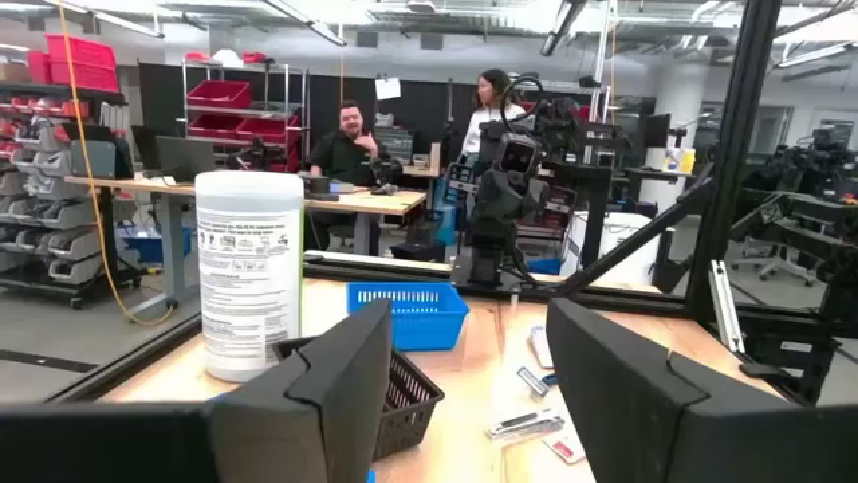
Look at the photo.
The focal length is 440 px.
Operator: Q: how far are the fingertips from the blue tray @ (431, 315)? [meters]
Robot: That's about 0.435 m.
Operator: The black basket @ (406, 430) is the target. How far do I shift sideways and vertically to align? [meters]
Robot: Move the gripper 0.032 m to the left and 0.209 m down.
Operator: How far in front of the end effector tip, along its axis, is the black basket @ (406, 430)? [meters]
Robot: 0.188 m along the approach axis.
